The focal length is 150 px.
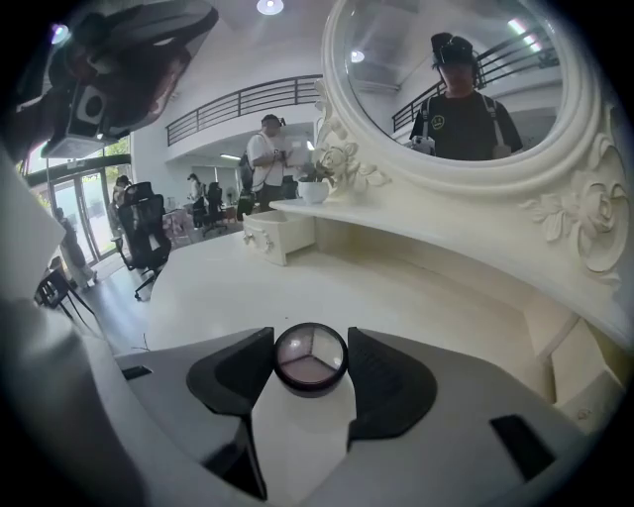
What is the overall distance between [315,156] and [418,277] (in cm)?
35.6

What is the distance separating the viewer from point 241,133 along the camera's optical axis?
2.452 metres

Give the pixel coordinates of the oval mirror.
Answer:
(466, 78)

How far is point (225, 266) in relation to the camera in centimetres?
25.1

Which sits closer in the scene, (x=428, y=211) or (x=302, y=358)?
(x=302, y=358)

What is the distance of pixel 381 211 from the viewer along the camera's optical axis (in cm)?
25.4

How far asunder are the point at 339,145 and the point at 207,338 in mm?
404

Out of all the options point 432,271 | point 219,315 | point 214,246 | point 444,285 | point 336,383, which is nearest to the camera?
point 336,383

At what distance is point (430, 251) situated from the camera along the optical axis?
217 millimetres

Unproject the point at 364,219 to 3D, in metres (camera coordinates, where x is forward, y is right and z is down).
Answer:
(0.193, 0.064, -0.049)

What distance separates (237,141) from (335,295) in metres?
4.139

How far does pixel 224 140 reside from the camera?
2569mm

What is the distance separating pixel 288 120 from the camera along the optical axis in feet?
7.575

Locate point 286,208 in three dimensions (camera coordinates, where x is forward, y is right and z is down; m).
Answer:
(0.290, -0.058, -0.094)

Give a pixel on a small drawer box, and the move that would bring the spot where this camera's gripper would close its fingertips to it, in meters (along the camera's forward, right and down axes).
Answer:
[282,234], offset (0.128, -0.046, -0.087)

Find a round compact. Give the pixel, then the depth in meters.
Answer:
[310, 358], 0.083 meters

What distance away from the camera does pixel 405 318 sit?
14.5 centimetres

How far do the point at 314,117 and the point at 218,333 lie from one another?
3414mm

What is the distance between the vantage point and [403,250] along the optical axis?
25.4 cm

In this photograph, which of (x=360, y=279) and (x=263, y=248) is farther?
(x=263, y=248)
